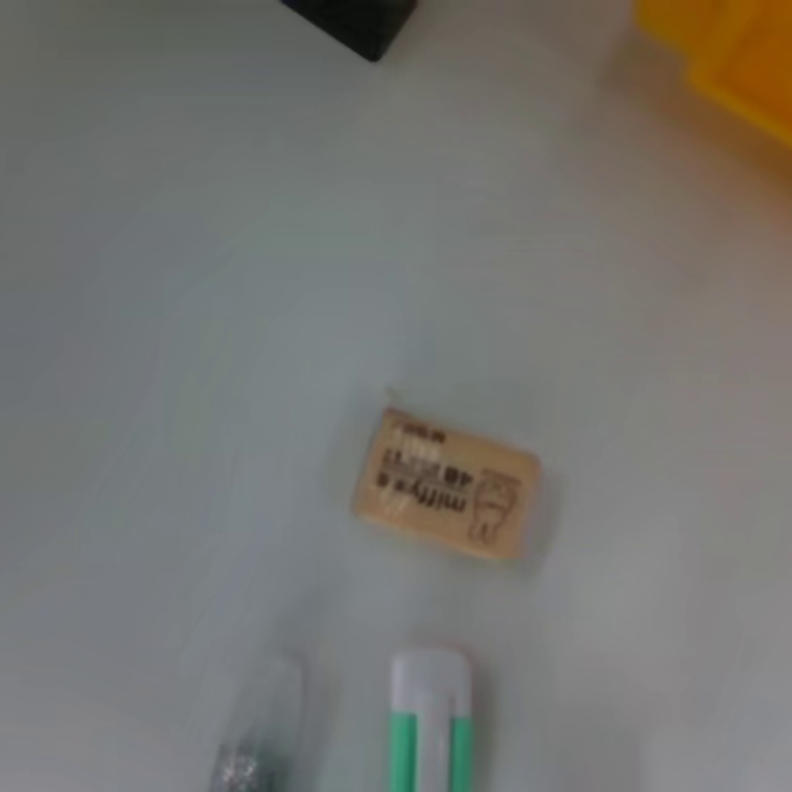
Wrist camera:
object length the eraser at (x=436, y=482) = 3 cm
